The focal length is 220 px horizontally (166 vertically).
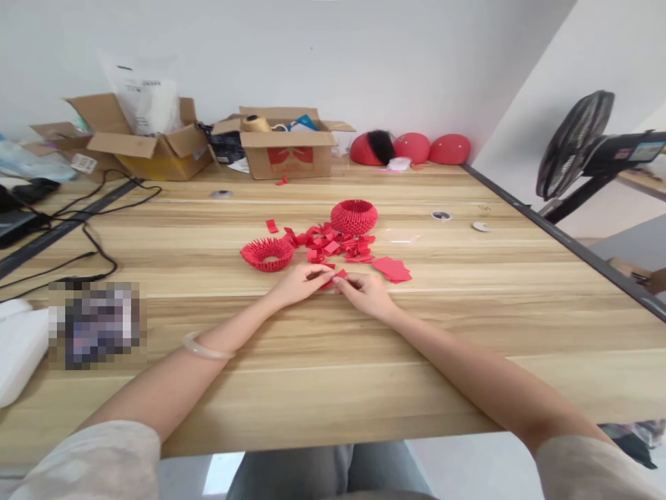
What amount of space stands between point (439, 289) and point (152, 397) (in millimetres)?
426

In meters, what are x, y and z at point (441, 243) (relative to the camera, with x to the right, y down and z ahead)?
(0.250, -0.020, 0.487)

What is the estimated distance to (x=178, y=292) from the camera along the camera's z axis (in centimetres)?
38.6

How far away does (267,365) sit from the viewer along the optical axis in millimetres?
283

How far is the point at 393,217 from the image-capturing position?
57.8 centimetres

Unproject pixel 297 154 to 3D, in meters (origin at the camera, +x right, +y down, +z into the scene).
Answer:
(-0.107, -0.381, 0.665)

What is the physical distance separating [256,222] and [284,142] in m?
0.30

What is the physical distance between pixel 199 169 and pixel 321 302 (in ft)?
2.55

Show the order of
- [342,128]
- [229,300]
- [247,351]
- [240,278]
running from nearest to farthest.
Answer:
[247,351] → [229,300] → [240,278] → [342,128]

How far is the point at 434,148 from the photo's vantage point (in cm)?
88.7

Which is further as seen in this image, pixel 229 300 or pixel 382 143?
pixel 382 143

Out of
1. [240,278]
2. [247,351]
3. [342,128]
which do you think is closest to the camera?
[247,351]

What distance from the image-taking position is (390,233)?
509 mm

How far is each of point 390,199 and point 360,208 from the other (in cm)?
24.9

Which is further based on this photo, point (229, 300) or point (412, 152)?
point (412, 152)

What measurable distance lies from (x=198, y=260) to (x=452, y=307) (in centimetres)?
48.8

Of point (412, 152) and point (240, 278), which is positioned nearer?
point (240, 278)

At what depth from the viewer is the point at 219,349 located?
26.1 centimetres

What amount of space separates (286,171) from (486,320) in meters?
0.73

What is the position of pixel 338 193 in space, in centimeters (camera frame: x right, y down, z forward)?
(1.9, -22.9, 66.9)

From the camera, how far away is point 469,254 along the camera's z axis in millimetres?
461

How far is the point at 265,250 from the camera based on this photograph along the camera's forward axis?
43.6 cm

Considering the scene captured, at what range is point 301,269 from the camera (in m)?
0.34
